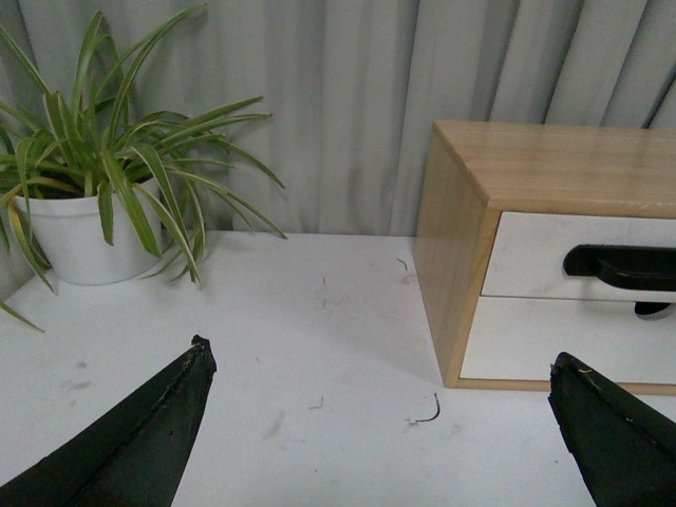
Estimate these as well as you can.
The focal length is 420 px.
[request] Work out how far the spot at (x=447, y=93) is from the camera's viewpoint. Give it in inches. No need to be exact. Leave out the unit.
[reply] 22
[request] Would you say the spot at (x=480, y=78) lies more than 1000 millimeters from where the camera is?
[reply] Nope
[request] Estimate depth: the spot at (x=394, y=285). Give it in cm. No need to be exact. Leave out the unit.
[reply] 59
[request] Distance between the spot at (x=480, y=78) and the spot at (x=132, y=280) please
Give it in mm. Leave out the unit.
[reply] 542
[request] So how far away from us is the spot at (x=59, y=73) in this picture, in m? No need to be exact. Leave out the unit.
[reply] 0.55
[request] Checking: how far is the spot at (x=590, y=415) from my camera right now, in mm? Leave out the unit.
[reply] 85
